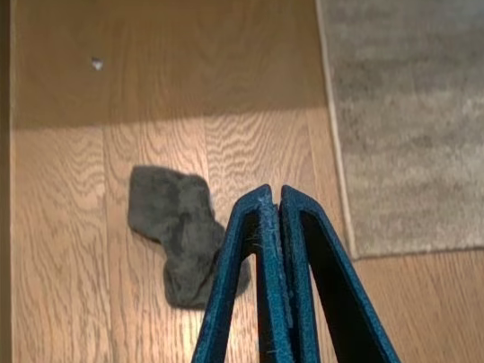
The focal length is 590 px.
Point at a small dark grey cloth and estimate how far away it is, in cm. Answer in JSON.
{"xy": [171, 209], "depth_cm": 63.9}
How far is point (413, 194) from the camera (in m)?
0.698
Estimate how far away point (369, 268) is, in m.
0.691
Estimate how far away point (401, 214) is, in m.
0.695
